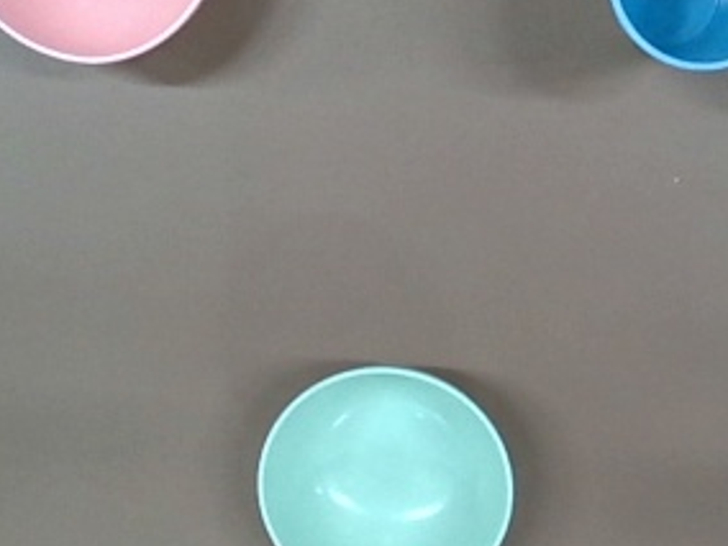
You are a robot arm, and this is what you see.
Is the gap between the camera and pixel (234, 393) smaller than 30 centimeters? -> No.
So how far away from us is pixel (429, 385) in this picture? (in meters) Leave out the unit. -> 0.549
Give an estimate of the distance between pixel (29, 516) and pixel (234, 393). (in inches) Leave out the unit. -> 6.0
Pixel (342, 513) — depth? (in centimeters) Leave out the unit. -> 57.0
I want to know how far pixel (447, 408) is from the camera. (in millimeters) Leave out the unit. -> 551
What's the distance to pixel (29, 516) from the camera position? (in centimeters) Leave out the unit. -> 61.2
